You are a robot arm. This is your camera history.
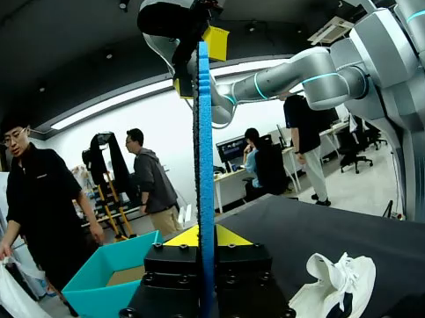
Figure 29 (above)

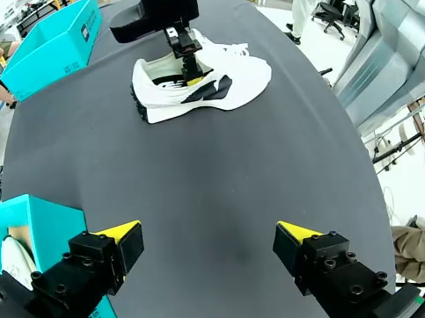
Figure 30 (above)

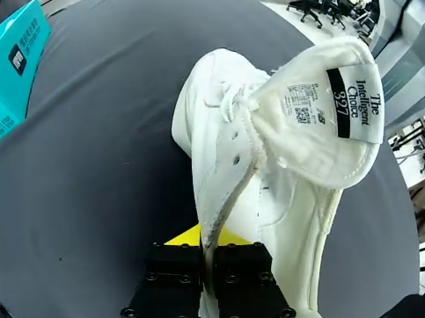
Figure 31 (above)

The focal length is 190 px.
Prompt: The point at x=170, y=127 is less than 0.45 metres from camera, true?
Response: Yes

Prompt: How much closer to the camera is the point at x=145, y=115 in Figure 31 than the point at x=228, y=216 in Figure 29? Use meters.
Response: 0.81 metres

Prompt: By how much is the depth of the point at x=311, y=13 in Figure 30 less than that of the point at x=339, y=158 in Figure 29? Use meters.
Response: 2.22 metres

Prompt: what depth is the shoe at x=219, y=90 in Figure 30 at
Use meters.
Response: 0.32 metres

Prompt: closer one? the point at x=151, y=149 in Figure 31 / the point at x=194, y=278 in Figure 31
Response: The point at x=194, y=278 in Figure 31

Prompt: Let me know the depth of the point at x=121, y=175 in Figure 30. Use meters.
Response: 0.30 metres

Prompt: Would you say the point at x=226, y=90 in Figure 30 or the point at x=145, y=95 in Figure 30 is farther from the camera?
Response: The point at x=226, y=90 in Figure 30

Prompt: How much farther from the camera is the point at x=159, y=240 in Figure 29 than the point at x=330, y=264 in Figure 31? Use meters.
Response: 0.45 metres

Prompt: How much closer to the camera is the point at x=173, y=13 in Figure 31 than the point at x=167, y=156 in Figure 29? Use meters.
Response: 2.89 metres

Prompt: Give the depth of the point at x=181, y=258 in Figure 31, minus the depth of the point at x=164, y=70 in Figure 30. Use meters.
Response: -0.25 metres

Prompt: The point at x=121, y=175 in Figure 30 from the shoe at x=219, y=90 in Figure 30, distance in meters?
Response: 0.23 metres

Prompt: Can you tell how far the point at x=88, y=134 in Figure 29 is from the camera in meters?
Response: 2.93 metres

